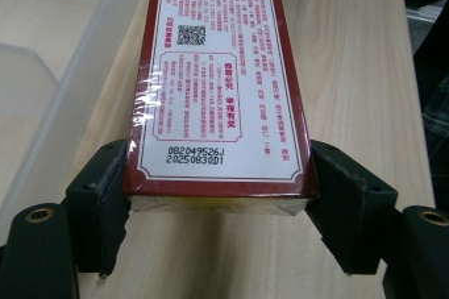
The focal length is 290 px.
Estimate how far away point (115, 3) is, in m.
0.156
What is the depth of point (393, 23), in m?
0.214
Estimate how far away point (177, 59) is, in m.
0.092
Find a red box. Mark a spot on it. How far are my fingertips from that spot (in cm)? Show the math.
Where the fingertips would meet: at (215, 160), depth ≈ 11.4 cm
Red box: at (219, 154), depth ≈ 7.9 cm
Ahead = object depth - fingertip depth = 7.9 - 11.4 = -3.5 cm
Right of the fingertips ≈ -0.2 cm
Down from the fingertips ≈ -0.4 cm
Distance = √(ahead² + right² + down²) = √((-3.5)² + (-0.2)² + (-0.4)²) = 3.5 cm
